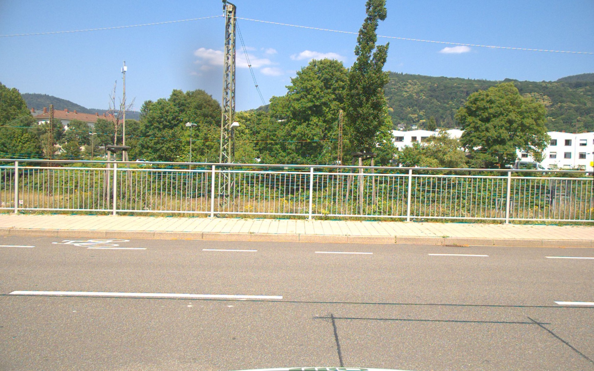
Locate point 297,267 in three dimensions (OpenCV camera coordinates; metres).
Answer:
(-0.06, 1.11, 6.82)

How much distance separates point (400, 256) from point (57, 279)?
492 cm

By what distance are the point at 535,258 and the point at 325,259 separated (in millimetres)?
3443

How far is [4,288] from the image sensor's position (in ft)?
18.0

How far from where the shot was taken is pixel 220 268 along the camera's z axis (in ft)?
22.1

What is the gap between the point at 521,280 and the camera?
630 centimetres

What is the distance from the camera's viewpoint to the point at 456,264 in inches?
296

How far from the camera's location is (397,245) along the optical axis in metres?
9.23

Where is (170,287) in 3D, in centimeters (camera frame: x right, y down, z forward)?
(-151, 115, 575)

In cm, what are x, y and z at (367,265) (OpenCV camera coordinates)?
(94, 113, 713)

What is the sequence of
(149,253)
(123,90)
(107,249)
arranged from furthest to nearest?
(123,90) → (107,249) → (149,253)

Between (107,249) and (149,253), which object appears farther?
(107,249)

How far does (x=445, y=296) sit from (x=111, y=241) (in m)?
6.25

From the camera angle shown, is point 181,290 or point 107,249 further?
point 107,249

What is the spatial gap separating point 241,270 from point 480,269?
3.32 meters

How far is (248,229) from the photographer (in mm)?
10358

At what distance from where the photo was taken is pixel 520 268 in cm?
712

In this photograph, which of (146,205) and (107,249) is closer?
(107,249)

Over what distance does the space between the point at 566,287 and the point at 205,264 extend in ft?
15.0

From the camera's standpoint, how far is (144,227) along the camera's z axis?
10352 mm

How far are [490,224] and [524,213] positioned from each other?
1631 mm

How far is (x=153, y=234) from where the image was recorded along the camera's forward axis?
10.1 metres

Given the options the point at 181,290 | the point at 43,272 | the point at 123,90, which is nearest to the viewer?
the point at 181,290
